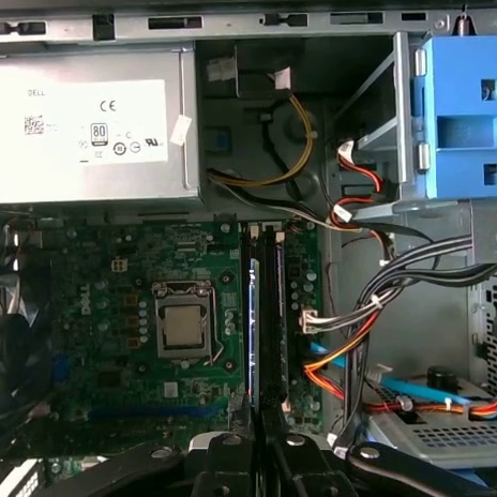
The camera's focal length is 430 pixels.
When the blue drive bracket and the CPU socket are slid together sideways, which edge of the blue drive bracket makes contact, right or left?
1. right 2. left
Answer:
2
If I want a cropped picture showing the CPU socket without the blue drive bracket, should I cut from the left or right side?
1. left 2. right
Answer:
2
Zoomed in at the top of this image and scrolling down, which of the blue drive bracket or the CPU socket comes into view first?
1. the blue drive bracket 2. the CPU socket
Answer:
1
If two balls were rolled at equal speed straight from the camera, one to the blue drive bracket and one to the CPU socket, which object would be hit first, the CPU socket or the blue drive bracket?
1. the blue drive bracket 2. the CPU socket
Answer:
1
